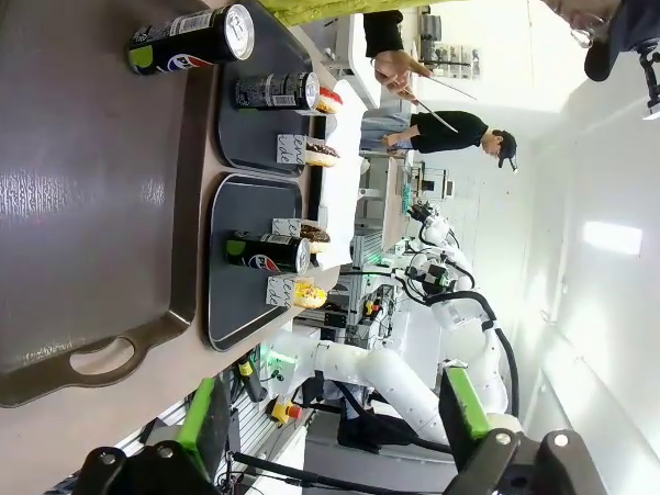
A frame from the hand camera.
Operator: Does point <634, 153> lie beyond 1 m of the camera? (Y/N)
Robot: Y
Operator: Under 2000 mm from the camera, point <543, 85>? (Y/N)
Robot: N
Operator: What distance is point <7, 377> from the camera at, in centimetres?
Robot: Around 23.0 cm
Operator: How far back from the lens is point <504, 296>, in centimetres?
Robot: Around 486.4 cm
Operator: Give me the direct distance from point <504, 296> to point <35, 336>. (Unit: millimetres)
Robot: Around 5285 mm
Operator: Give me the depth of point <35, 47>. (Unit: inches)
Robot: Around 8.8 in
